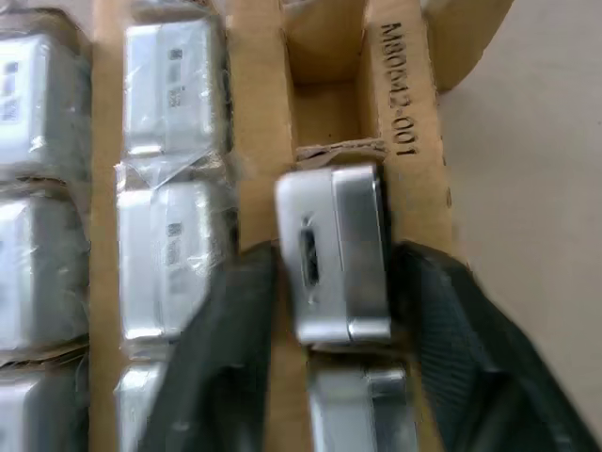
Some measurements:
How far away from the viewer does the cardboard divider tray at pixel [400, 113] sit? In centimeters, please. Around 10.8 centimeters.
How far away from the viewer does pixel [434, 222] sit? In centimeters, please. Around 9.9 centimeters.
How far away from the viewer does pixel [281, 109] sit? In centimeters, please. Around 10.9 centimeters.
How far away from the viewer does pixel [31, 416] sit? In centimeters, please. Around 8.9 centimeters.
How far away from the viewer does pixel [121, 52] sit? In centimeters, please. Around 11.5 centimeters.
